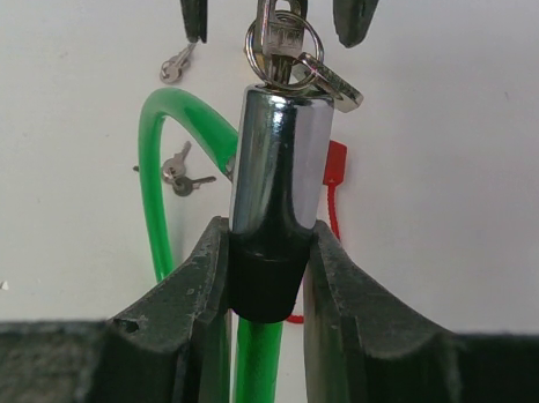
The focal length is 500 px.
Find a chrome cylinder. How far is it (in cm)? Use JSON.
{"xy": [286, 119], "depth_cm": 11.0}
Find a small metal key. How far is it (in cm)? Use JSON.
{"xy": [183, 185], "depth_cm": 35.4}
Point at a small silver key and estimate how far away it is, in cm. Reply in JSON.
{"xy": [170, 73], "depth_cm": 38.5}
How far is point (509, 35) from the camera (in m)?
0.549
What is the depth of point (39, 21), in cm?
37.1
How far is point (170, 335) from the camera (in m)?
0.070
